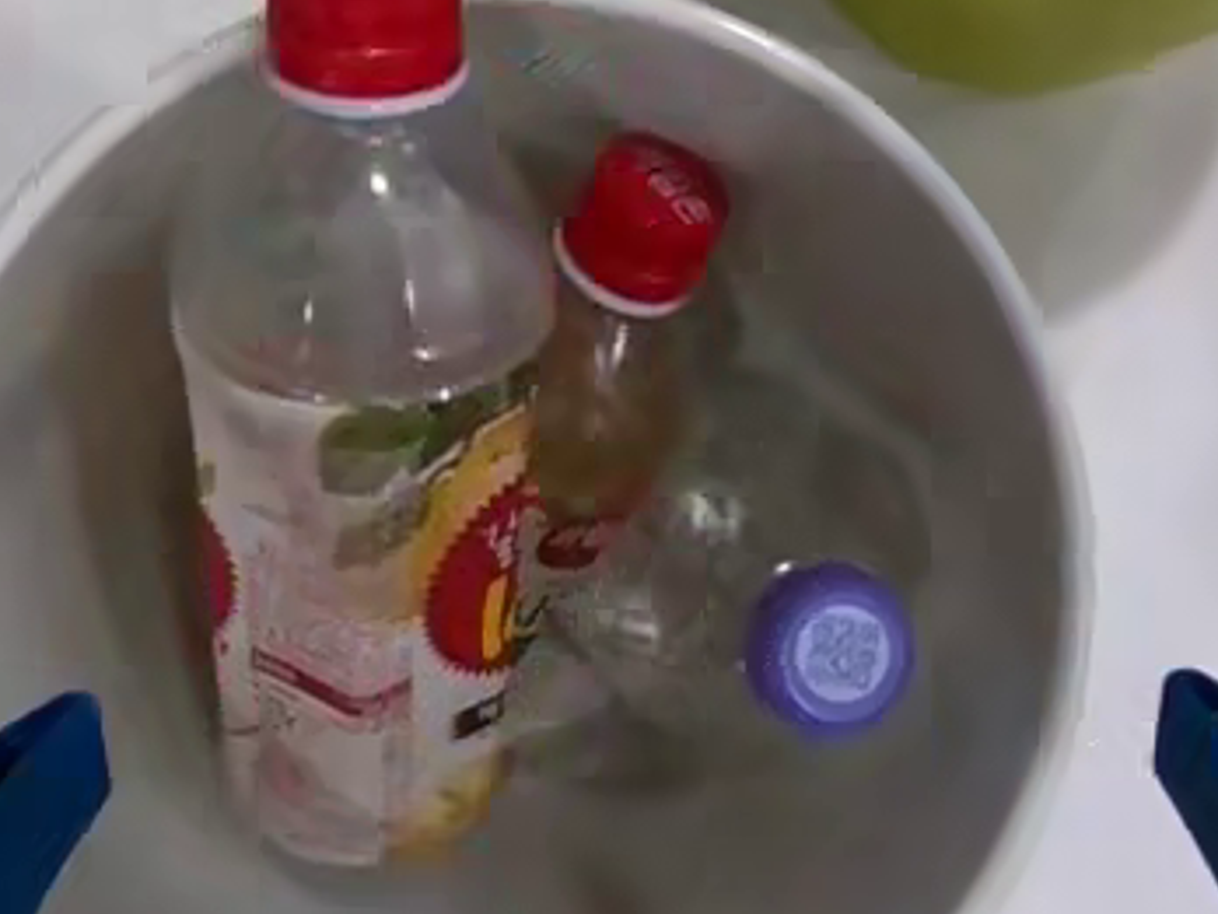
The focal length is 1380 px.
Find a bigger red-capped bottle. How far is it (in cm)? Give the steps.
Pixel: (337, 400)
Edges: (187, 383), (533, 383)
Size in pixels = 533 - 187 = 346 px
True size ~ 6.1 cm
Depth = focal length * true size / size in pixels = 1380 * 6.1 / 346 = 24.3 cm
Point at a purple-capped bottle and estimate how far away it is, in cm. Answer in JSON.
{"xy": [775, 628], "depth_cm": 25.8}
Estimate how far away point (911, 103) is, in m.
0.491
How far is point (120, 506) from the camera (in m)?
0.295
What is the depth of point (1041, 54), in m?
0.415
